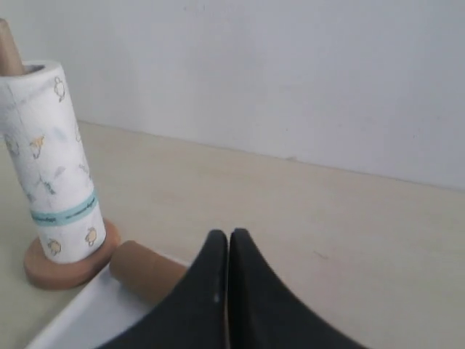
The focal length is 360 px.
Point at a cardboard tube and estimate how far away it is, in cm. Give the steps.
Pixel: (146, 273)
Endpoints: (134, 292), (154, 252)
Apparent span = √((154 - 134)² + (292 - 252)²) = 45 px
True span ≈ 5.2 cm
Depth = focal length · true span / apparent span = 360 · 5.2 / 45 = 41.6 cm
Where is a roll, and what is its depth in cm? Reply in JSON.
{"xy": [39, 123], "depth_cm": 38.6}
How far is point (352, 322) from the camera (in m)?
0.409
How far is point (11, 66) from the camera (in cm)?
36.9
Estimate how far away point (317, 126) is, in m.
0.664
